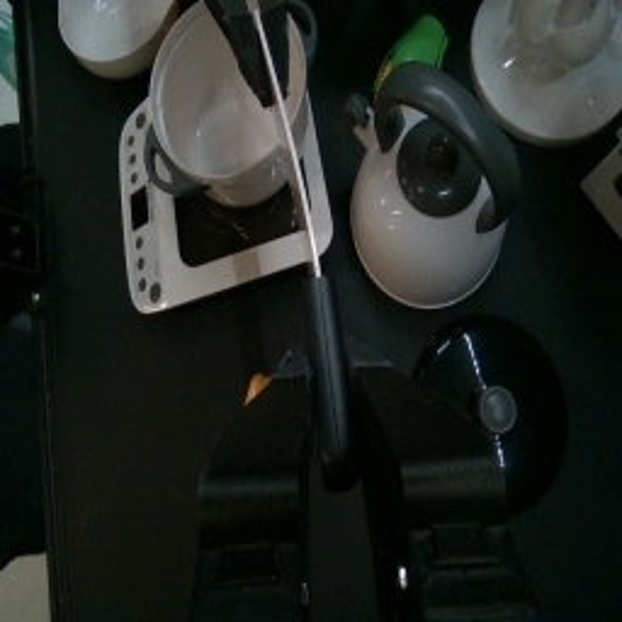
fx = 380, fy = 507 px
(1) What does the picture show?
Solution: A black gripper holds a utensil by its dark handle over a black table with a kettle, a white pot on a portable cooktop, a dark lid and other white dishes.
(2) Along the optical axis, what's the offset from point x=598, y=346 to point x=15, y=161?
Solution: Around 102 millimetres.
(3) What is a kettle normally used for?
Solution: It is used for boiling water.
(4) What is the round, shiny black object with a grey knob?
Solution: It looks like a lid for a pot or pan.
